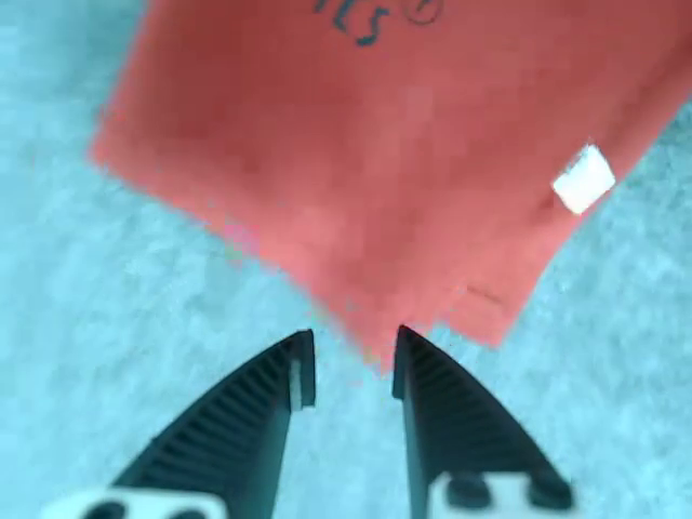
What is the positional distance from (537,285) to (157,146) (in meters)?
0.148

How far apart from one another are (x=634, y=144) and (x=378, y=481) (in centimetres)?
17.8

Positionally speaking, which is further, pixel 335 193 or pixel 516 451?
pixel 335 193

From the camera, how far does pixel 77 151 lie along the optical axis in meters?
0.172

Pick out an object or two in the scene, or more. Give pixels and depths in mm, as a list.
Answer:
- small white label [584,180]: 169 mm

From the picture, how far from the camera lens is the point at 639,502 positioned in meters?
0.228

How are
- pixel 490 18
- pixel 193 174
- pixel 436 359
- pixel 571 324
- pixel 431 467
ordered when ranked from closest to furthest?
pixel 431 467 → pixel 436 359 → pixel 490 18 → pixel 193 174 → pixel 571 324

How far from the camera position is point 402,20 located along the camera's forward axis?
0.151 meters

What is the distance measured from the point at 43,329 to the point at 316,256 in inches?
4.74

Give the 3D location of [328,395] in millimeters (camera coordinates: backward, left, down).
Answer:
(-212, 7, 58)

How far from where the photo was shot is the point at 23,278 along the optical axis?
195 millimetres

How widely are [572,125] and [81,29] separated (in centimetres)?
16.2

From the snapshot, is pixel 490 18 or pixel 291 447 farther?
pixel 291 447

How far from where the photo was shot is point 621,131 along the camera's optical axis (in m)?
0.163

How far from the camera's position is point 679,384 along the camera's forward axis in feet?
0.662

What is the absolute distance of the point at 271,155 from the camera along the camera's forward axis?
0.168 metres

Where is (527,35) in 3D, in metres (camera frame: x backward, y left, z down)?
(-0.152, -0.057, -0.070)

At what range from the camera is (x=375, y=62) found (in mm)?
156
